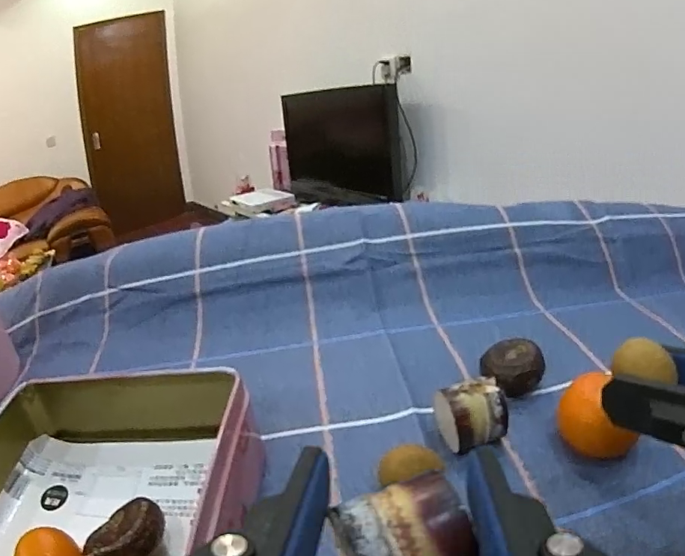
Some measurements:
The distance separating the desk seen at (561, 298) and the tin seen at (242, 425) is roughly 28.0 cm.
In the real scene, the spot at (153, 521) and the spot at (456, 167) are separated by 154.6 cm, point to point.
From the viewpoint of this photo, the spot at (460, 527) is 9.1 cm away.
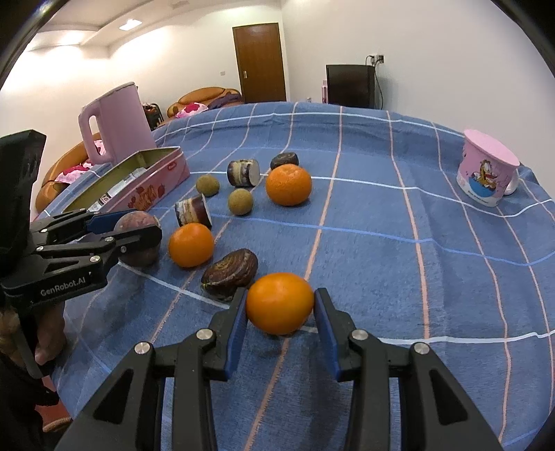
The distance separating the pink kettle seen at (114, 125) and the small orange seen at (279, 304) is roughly 54.1 cm.
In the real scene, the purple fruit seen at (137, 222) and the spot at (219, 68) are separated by 443.8 cm, point to point.
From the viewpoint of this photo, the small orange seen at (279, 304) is 10.1 cm away.
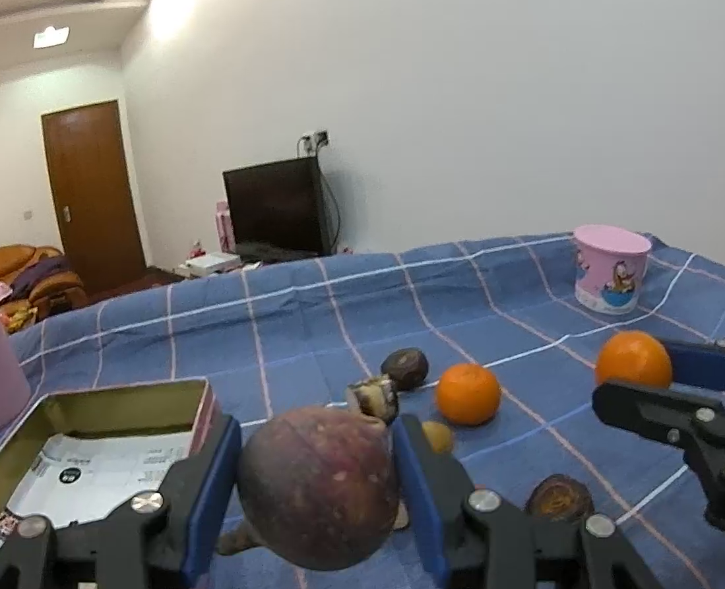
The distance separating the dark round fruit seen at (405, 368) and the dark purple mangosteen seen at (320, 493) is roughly 22.8 cm.
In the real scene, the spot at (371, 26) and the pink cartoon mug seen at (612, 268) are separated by 138.9 cm, point to point.
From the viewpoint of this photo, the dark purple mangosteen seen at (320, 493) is 8.7 cm away.
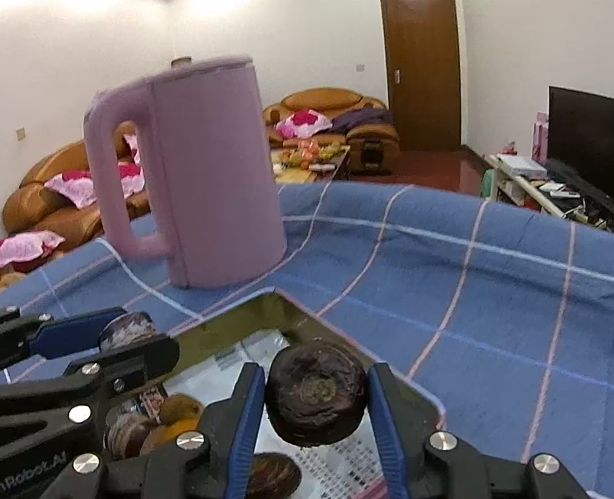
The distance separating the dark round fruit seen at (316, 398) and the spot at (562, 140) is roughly 199.8 cm.
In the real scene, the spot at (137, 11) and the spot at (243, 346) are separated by 442.4 cm, point to point.
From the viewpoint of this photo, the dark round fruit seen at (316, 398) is 10.7 cm away.
